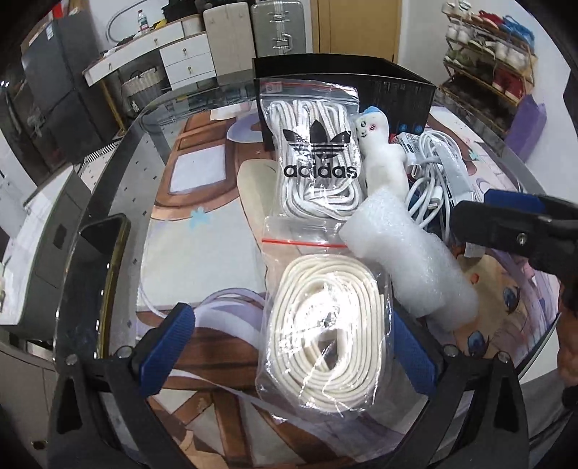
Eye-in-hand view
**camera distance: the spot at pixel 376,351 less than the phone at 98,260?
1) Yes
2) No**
1)

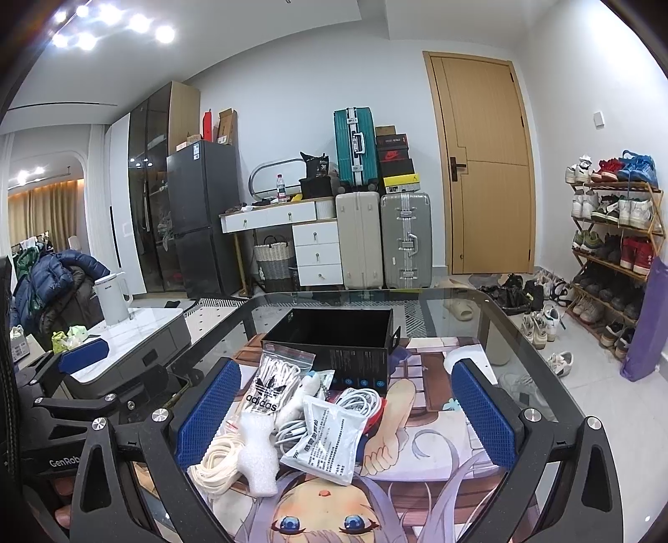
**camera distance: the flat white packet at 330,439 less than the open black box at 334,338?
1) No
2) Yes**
2)

